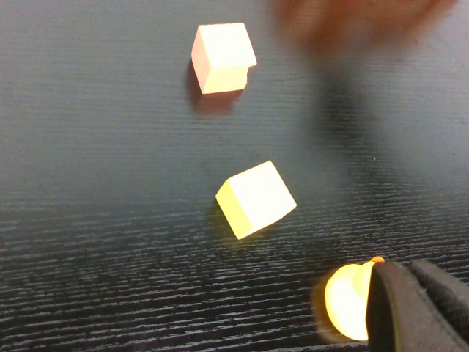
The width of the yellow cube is 5 cm.
